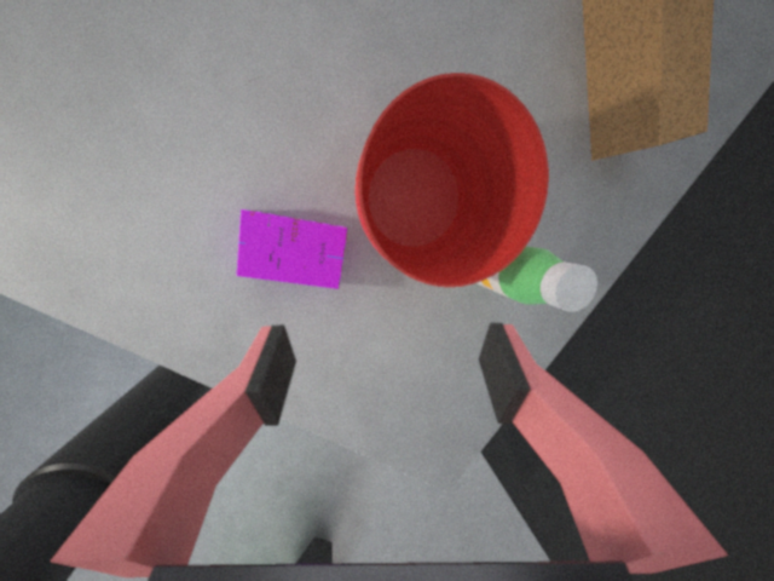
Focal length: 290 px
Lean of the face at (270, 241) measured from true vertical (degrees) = 90°
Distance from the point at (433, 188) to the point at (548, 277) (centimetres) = 13.9 cm
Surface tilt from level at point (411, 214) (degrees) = 0°
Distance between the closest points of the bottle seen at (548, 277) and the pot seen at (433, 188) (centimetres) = 0.8 cm
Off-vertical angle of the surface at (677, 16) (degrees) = 90°
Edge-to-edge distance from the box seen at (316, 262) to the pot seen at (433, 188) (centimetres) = 1.5 cm
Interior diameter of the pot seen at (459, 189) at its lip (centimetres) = 12.2 cm
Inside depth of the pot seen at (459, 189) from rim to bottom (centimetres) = 9.9 cm
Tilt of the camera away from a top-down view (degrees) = 18°
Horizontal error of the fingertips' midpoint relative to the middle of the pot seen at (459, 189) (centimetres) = 9.3 cm
